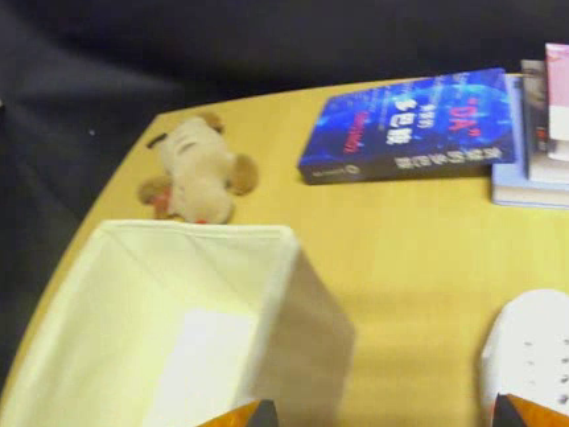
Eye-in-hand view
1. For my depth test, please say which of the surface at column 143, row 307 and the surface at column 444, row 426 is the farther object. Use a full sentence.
Of the surface at column 143, row 307 and the surface at column 444, row 426, the one with the larger depth is the surface at column 143, row 307.
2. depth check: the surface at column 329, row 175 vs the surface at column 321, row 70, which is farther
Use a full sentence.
Depth comparison of the surface at column 329, row 175 and the surface at column 321, row 70: the farther is the surface at column 321, row 70.
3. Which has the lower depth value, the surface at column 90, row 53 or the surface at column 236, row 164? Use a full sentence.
Of the surface at column 90, row 53 and the surface at column 236, row 164, nearest the camera position is the surface at column 236, row 164.
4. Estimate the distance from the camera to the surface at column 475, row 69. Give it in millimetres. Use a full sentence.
Seen from the camera, the surface at column 475, row 69 lies at a depth of 678 millimetres.
